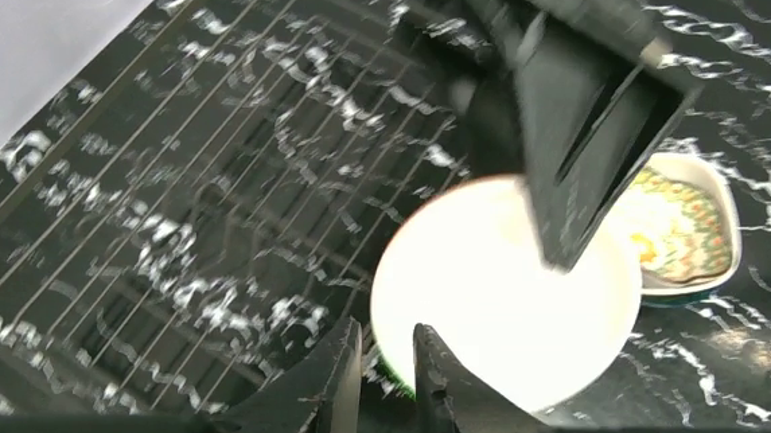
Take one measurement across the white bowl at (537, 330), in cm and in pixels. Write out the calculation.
Physical size ≈ 10.9 cm
Opposite edges: (389, 245), (609, 362)
Apparent size = √((609 − 389)² + (362 − 245)²) = 249 px
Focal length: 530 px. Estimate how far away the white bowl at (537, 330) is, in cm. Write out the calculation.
Depth = focal length × physical size / apparent size = 530 × 10.9 / 249 = 23.2 cm
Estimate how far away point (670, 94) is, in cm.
18.7
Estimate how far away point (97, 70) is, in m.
0.509
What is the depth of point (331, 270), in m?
0.435
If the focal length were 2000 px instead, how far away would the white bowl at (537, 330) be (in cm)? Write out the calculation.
Depth = focal length × physical size / apparent size = 2000 × 10.9 / 249 = 87.6 cm
